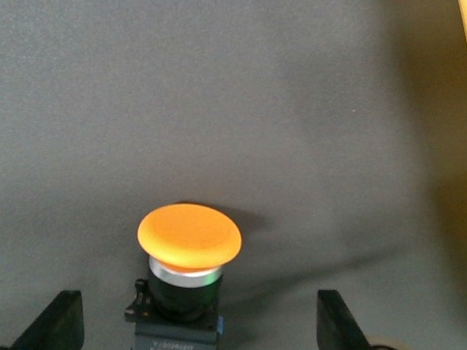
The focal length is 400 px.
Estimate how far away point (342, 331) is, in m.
0.118
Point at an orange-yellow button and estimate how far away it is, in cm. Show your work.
Pixel: (191, 236)
Edges: (138, 236), (240, 236)
Span in the image = 240 − 138 = 102 px
Physical span ≈ 3.9 cm
Depth = focal length × physical span / span in the image = 400 × 3.9 / 102 = 15.3 cm
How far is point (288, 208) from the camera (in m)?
0.171
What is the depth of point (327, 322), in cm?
13.2
